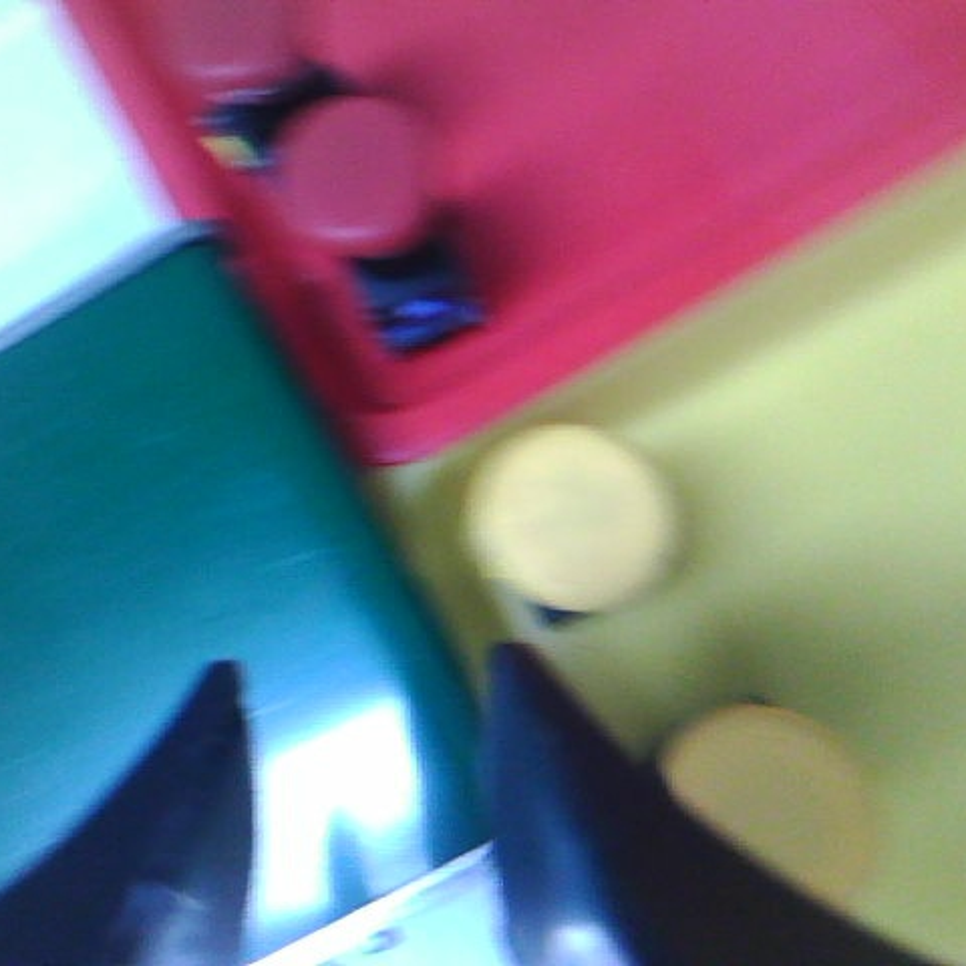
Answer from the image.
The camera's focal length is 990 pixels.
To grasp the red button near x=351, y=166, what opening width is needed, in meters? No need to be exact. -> ~0.03 meters
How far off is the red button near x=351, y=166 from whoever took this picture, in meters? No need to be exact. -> ~0.22 meters
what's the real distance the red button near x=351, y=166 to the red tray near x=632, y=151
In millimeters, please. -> ~110 millimeters
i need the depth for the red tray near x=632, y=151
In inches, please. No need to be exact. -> ~11 inches
